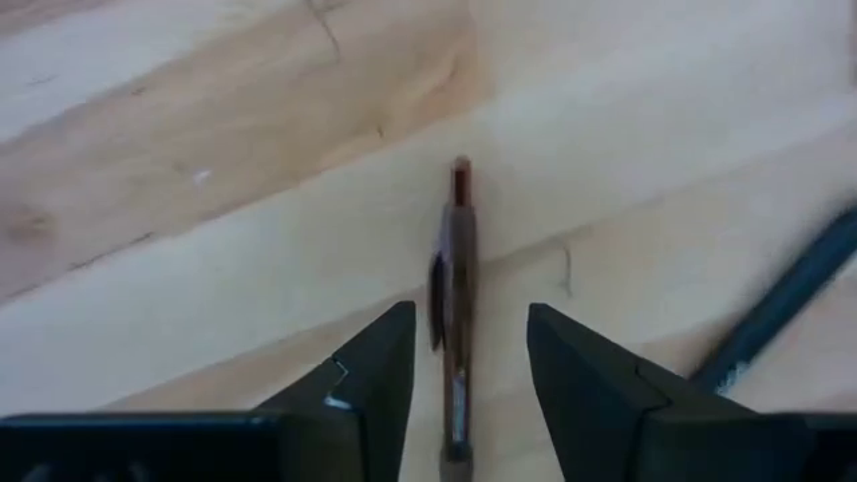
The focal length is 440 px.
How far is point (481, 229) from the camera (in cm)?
13.9
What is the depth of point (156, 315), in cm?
14.6
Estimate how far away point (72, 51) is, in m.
0.121
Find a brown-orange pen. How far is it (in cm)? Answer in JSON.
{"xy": [457, 268], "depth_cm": 13.7}
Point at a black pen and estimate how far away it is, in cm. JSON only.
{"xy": [790, 289], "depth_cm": 14.2}
